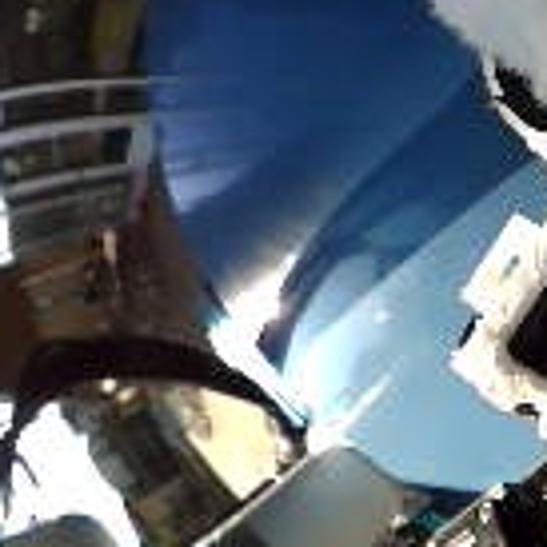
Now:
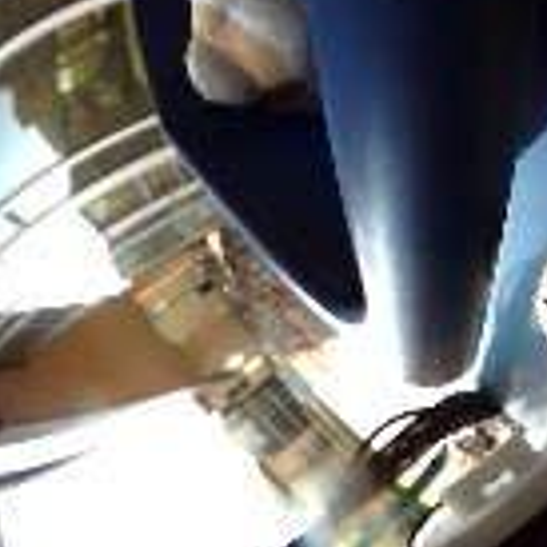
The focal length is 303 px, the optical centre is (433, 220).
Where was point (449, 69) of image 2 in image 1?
moved
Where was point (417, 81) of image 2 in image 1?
moved
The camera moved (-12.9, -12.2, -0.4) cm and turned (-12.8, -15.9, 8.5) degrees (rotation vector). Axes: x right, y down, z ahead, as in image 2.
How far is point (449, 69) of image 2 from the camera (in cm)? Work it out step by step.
Same point in image 1: it moved, so can't triangulate
Estimated depth ≈ 1.7 cm
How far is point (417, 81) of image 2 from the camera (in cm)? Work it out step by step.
Same point in image 1: it moved, so can't triangulate
Estimated depth ≈ 1.7 cm
